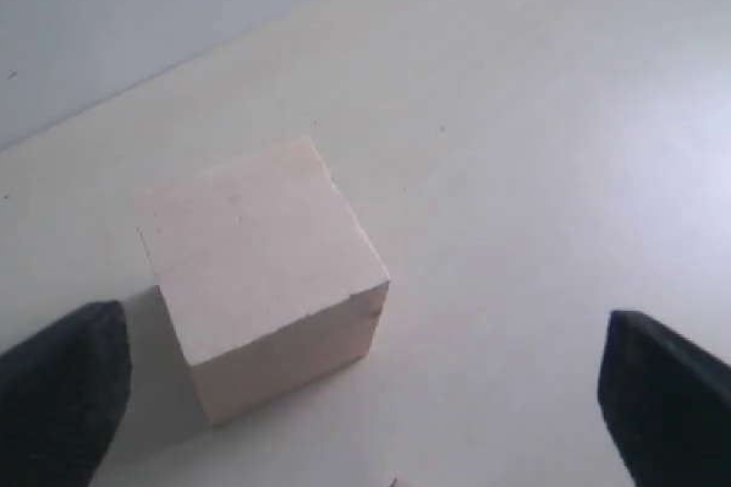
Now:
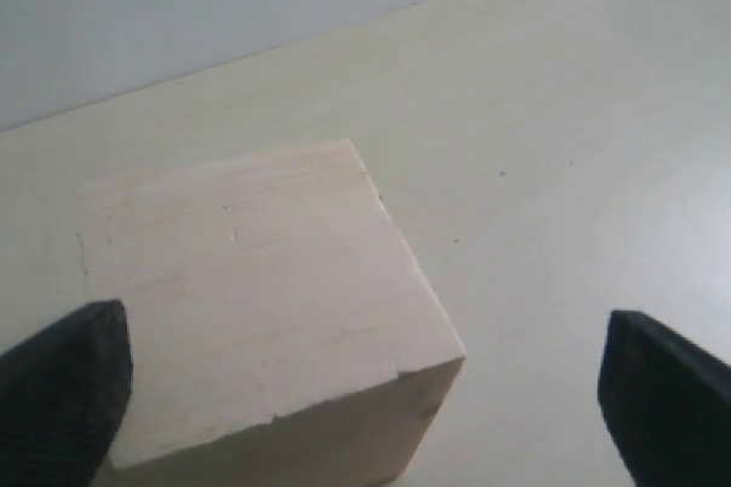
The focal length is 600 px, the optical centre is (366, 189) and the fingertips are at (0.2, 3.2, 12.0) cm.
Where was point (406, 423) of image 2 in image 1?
[363, 323]
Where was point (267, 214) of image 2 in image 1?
[257, 201]
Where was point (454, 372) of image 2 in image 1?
[386, 289]
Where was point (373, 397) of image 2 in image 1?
[337, 310]
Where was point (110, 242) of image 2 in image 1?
[159, 232]
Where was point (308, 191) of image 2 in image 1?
[283, 181]
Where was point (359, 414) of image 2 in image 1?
[330, 320]
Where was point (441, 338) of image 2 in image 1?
[375, 271]
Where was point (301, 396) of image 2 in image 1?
[291, 315]
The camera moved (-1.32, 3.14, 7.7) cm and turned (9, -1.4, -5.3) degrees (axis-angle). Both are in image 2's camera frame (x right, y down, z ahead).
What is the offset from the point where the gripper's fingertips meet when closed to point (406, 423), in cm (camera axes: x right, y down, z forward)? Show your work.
In image 1: (363, 323)
Lens distortion: small
Corrected for the turn = (363, 323) rotated by (-9, 1.4, 5.3) degrees = (360, 426)
Disparity in x = 360 - 406 = -46 px
Pixels from centre = 360 - 366 = -6 px
Depth = (focal length * move right - pixels from centre * move ahead) / disparity = (600 * (-1.32) - (-6) * 7.7) / (-46) = (-792 - (-46.2)) / (-46) = -745.8 / (-46) = 16.2 cm
Right of the camera = (x - centre x) * depth / focal length = (406 - 366) * 16.2 / 600 = 1.1 cm
Down from the camera = (y - centre y) * depth / focal length = (423 - 189) * 16.2 / 600 = 6.3 cm
From the fingertips = (right, down, depth) - fingertips = (1.1, 6.3, 16.2) - (0.2, 3.2, 12.0) = (0.9, 3.1, 4.2) cm
Would the fingertips close on that exact spot? no
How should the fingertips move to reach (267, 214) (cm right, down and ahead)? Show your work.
In image 1: (257, 201)
Lens distortion: small
Corrected for the turn = (257, 201) rotated by (-9, 1.4, 5.3) degrees = (266, 286)
Disparity in y = 286 - 214 = 72 px
Pixels from centre = 286 - 189 = 97 px
Depth = (focal length * move down - pixels from centre * move ahead) / disparity = (600 * 3.14 - 97 * 7.7) / 72 = (1884 - 746.9) / 72 = 1137.1 / 72 = 15.8 cm
Right of the camera = (x - centre x) * depth / focal length = (267 - 366) * 15.8 / 600 = -2.6 cm
Down from the camera = (y - centre y) * depth / focal length = (214 - 189) * 15.8 / 600 = 0.7 cm
From the fingertips = (right, down, depth) - fingertips = (-2.6, 0.7, 15.8) - (0.2, 3.2, 12.0) = (-2.8, -2.5, 3.8) cm
Would the fingertips close on that exact spot? no
